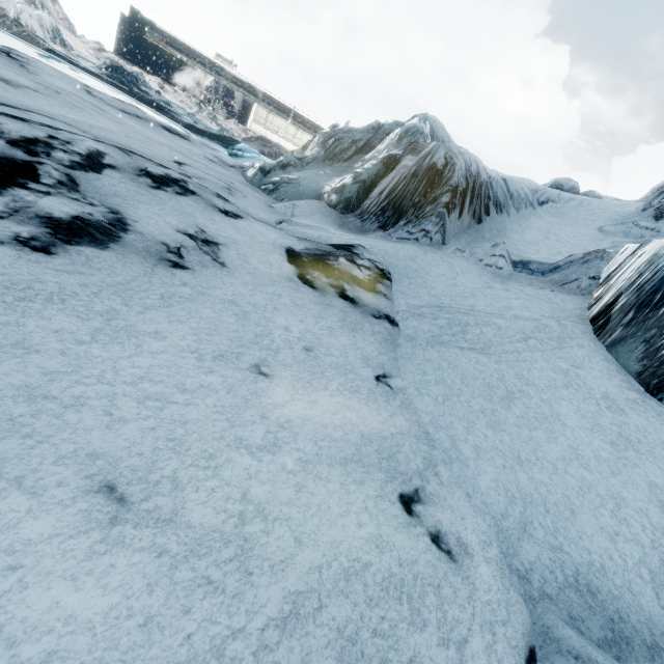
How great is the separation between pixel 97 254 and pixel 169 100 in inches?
1511

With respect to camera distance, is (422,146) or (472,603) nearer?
(472,603)

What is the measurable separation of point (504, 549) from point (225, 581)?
157cm

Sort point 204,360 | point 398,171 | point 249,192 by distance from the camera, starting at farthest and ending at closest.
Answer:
1. point 249,192
2. point 398,171
3. point 204,360

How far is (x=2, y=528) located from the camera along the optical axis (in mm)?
1052

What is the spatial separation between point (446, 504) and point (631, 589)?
41.3 inches

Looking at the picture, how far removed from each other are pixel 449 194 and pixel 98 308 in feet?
23.9

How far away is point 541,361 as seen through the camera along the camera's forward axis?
3.87m

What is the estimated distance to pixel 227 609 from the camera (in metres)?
1.14

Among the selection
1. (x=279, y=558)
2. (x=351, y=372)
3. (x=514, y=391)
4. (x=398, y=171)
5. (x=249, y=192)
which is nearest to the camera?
(x=279, y=558)

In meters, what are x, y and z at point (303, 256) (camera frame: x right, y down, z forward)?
(-0.39, -1.04, 4.59)

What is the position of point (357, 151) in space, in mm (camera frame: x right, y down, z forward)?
(896, -6345, 11703)

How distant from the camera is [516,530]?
6.58 ft

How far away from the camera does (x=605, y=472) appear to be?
101 inches

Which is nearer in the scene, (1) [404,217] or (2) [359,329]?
(2) [359,329]

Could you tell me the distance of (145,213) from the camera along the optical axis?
10.8 ft

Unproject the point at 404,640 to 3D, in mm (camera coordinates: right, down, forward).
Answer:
(280, 1199, 1290)

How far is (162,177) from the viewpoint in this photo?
4227 mm

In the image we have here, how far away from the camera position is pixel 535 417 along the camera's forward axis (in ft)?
9.82

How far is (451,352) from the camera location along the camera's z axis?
3807 millimetres

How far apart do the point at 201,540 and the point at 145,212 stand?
3159 millimetres

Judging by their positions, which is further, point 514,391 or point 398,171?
point 398,171

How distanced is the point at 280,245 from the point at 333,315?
1666 mm
